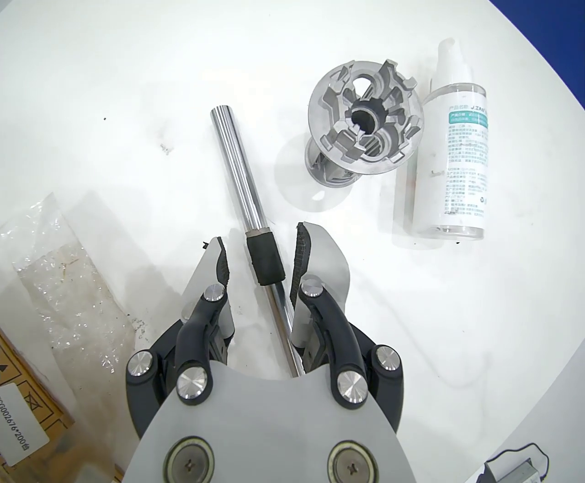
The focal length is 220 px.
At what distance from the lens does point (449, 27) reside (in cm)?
16.5

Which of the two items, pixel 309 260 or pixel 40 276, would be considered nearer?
pixel 309 260

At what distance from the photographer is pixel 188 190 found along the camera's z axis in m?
0.156

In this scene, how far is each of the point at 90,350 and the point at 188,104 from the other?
0.189 metres

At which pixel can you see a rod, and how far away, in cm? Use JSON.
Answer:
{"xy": [237, 169], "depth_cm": 15.0}

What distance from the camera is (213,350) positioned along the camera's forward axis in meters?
0.076

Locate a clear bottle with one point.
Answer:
[453, 156]

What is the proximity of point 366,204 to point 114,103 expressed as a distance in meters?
0.199

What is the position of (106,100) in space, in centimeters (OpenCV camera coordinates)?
(-12.9, -10.0, 15.8)

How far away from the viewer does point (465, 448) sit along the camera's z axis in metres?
0.149

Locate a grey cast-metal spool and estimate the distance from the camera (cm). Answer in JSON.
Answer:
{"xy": [366, 123], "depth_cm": 10.7}

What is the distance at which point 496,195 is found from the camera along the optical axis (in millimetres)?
159

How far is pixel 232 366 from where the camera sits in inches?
5.95

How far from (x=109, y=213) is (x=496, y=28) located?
0.361 m

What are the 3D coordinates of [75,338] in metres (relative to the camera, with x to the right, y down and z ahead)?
(-0.144, 0.074, 0.150)

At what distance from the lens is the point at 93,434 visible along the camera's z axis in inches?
5.64

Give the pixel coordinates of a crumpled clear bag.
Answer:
(68, 292)

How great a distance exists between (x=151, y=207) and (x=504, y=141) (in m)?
0.280

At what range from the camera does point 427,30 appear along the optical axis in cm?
16.4

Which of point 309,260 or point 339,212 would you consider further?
point 339,212
